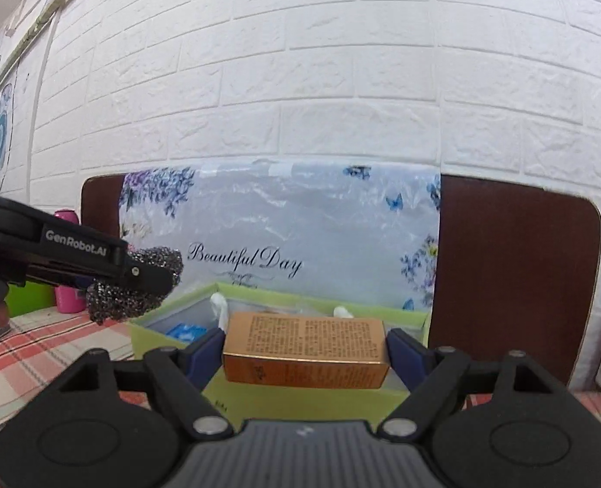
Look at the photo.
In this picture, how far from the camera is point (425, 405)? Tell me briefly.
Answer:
The camera sees point (425, 405) at a depth of 6.2 centimetres.
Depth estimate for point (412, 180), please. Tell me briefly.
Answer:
The camera is separated from point (412, 180) by 33.3 centimetres.
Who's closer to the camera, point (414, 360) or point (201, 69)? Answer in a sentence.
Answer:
Between point (414, 360) and point (201, 69), the one that comes first in depth is point (414, 360).
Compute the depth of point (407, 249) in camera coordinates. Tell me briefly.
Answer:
From the lens, point (407, 249) is about 34.1 centimetres away.
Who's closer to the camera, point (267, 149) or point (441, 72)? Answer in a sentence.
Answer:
When point (267, 149) and point (441, 72) are compared by distance to the camera, the closer is point (441, 72).
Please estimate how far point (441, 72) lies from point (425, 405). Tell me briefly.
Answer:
Between point (441, 72) and point (425, 405), the distance is 38.6 centimetres.
